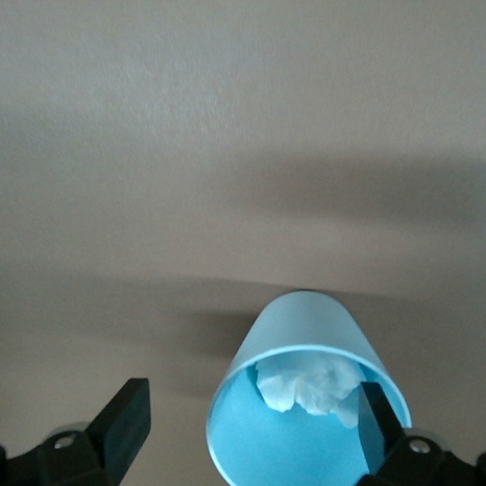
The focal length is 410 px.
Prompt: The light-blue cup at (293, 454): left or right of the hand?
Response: right

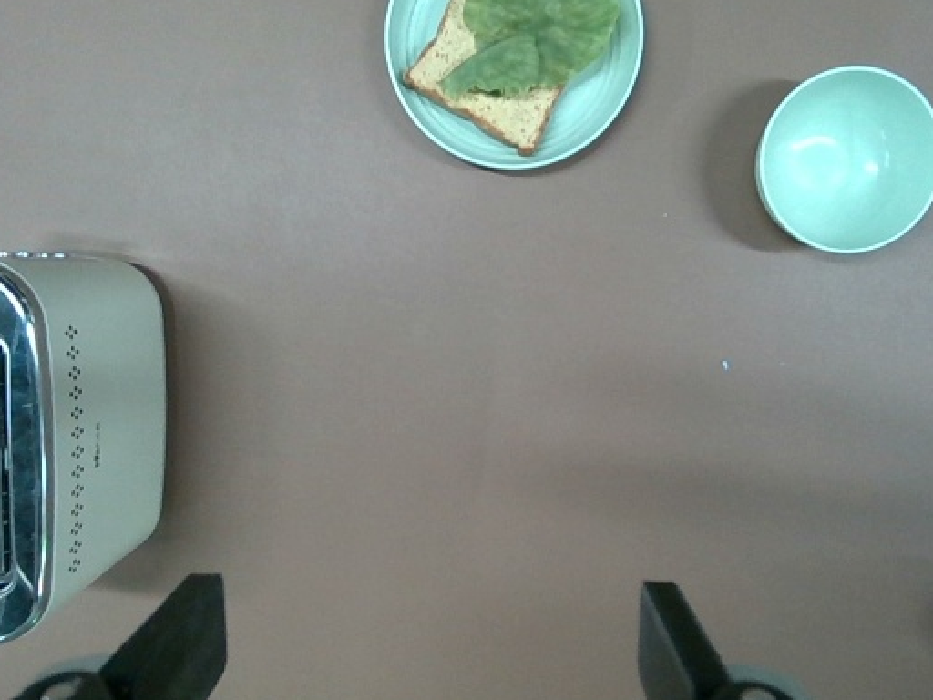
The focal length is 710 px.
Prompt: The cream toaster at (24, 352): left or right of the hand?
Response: left

